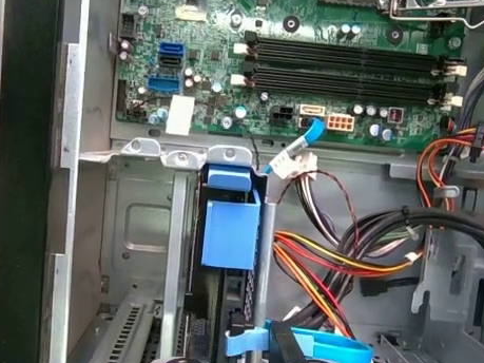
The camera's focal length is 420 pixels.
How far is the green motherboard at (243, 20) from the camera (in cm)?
29.8
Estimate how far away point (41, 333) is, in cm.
15.1
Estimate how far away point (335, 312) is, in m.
0.253
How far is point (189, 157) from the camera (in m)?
0.160
